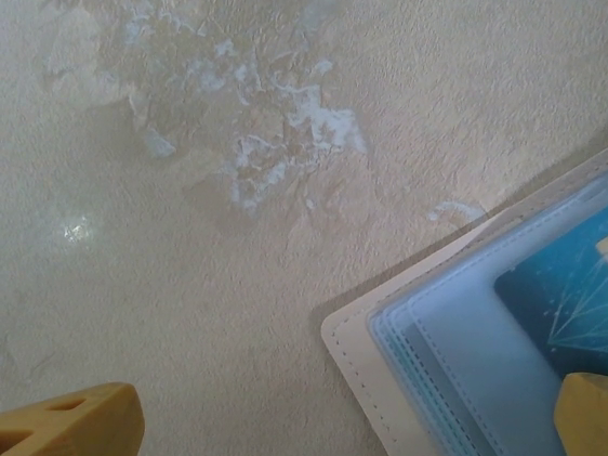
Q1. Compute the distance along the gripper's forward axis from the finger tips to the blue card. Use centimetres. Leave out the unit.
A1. 0.8

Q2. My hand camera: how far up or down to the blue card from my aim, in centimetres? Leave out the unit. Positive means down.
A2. -2.0

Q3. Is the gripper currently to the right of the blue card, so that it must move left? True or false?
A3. false

